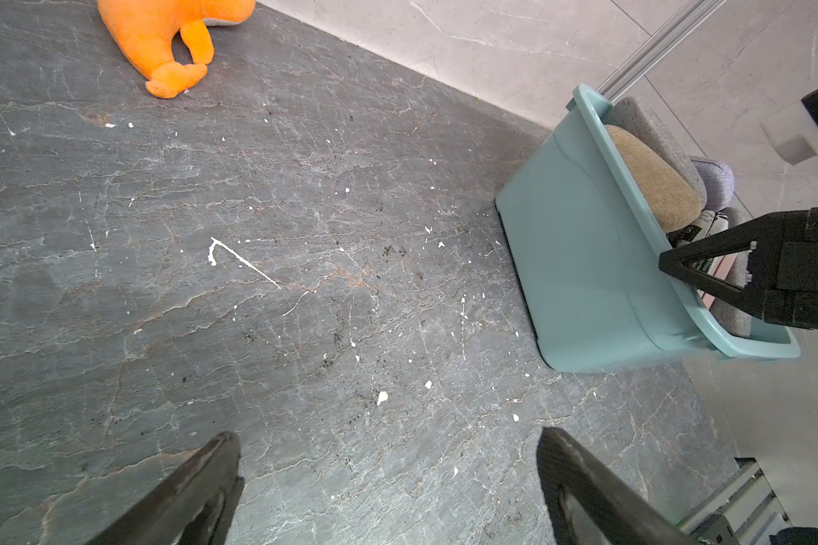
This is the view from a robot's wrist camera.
<question>Compute the distance along the gripper's forward axis from the finger tips to the orange toy located at (142,22). [cm] Spell it out.</question>
<answer>twenty-nine centimetres</answer>
<question>The orange toy located at (142,22) is the target. How far do I shift sideways and vertically to align? [cm] Spell it out.</question>
<answer>twenty-three centimetres left, fifteen centimetres up</answer>
